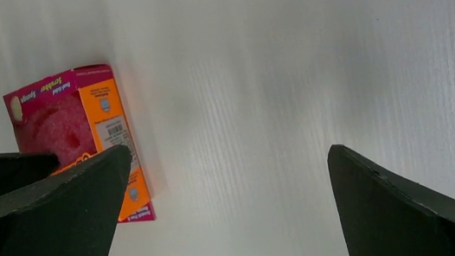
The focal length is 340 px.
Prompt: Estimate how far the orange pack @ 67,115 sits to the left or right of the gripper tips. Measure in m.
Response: Roughly 0.137 m left.

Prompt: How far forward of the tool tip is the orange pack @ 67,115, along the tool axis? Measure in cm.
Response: Close to 9.5 cm.

